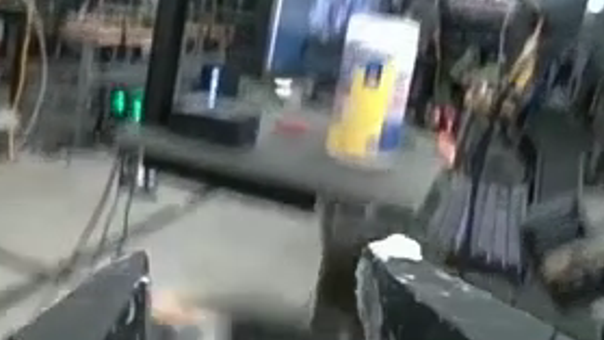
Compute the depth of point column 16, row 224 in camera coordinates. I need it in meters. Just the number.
3.14
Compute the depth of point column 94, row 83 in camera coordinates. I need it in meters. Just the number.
4.56
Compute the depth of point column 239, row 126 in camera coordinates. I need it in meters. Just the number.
1.07
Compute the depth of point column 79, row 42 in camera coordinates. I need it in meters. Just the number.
4.51
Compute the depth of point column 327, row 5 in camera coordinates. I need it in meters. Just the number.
1.11
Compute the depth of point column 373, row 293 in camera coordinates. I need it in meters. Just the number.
0.10
